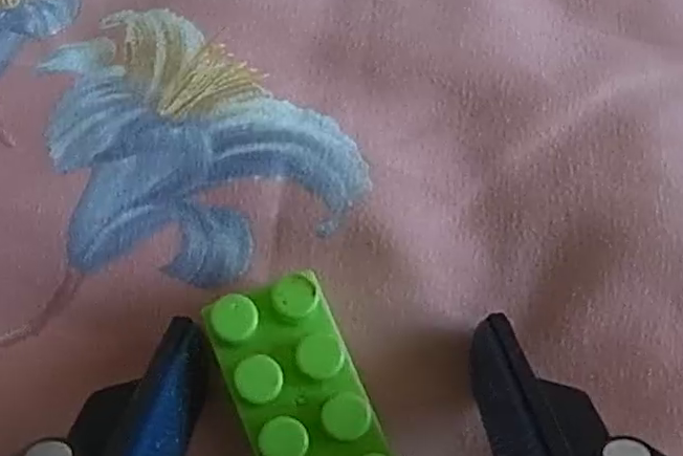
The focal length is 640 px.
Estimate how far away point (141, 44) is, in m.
0.145
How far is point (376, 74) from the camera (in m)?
0.142
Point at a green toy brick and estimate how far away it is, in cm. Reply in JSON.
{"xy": [293, 385], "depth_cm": 9.6}
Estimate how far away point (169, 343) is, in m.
0.104
